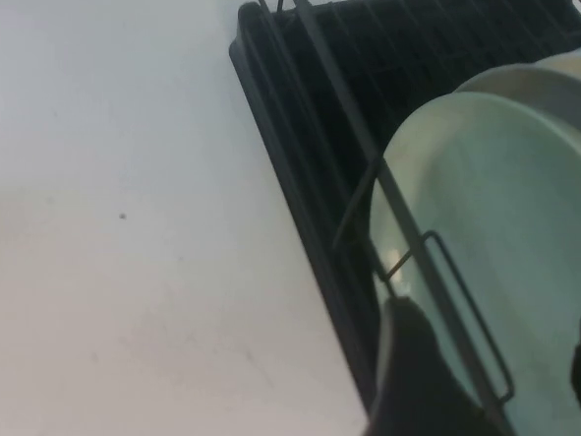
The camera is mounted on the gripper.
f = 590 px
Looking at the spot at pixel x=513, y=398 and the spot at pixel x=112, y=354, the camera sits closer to the spot at pixel x=513, y=398.
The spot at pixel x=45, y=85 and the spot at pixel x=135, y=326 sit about 19.8 cm from each other.
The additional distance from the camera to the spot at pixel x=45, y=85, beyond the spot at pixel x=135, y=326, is 7.9 cm.
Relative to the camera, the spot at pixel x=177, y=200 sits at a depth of 40.0 cm.
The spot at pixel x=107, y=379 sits 33.3 cm from the camera.
